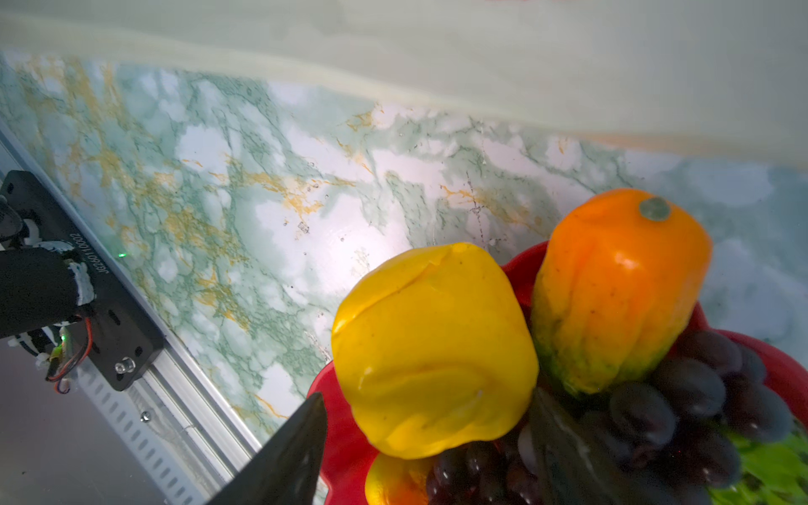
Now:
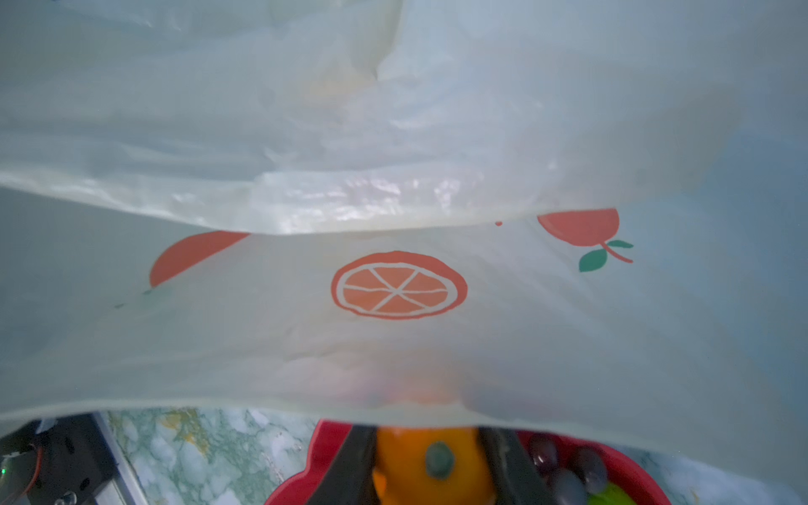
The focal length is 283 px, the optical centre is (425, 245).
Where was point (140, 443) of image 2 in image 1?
[182, 318]
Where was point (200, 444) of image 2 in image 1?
[240, 321]
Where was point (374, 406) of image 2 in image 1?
moved
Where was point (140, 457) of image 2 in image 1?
[185, 330]
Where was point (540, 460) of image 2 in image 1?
hidden
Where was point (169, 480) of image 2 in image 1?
[217, 352]
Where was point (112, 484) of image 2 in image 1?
[165, 352]
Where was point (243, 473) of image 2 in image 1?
[288, 349]
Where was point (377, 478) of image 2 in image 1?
moved
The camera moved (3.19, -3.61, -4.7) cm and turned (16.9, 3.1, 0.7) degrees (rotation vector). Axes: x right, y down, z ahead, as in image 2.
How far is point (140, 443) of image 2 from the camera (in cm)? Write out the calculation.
Same point in image 1: (182, 318)
Lens distortion: small, but non-square pixels can throw off triangulation
Depth: about 24.8 cm
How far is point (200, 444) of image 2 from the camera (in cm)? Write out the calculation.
Same point in image 1: (240, 321)
Lens distortion: small, but non-square pixels can throw off triangulation
Depth: about 24.0 cm
